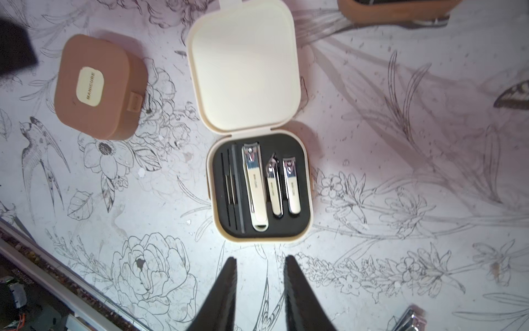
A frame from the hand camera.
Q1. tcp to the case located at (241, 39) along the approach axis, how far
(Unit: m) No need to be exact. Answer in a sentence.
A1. Along the tool axis, the case located at (241, 39) sits beyond the tool tip by 0.16 m.

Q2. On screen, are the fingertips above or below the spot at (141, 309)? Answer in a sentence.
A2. The fingertips appear above the spot at (141, 309) in the photo.

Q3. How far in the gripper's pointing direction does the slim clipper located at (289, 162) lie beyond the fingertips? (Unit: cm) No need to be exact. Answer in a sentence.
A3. Depth-wise, along the approach, the slim clipper located at (289, 162) lies in front of the fingers by 10 cm.

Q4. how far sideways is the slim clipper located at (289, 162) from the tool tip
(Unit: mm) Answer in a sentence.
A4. The horizontal offset in the image from the tool tip to the slim clipper located at (289, 162) is 27 mm to the right.

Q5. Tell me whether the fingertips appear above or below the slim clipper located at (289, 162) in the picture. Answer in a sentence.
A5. In the picture, the fingertips are below the slim clipper located at (289, 162).

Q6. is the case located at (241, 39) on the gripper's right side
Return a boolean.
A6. false

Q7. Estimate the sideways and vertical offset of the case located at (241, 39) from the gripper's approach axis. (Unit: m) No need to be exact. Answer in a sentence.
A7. The alignment correction needed for the case located at (241, 39) in the gripper's own frame is 0.02 m to the left and 0.11 m up.

